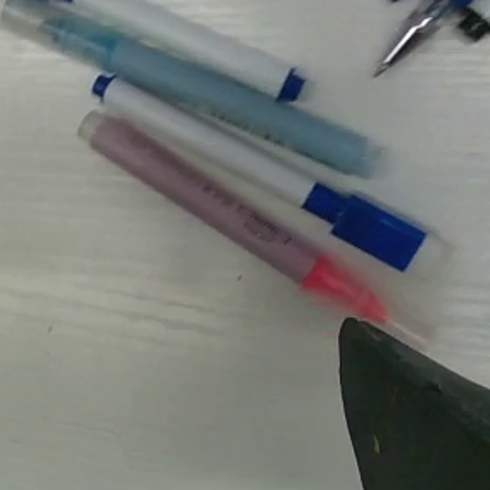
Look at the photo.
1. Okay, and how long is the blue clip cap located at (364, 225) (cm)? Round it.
About 2 cm.
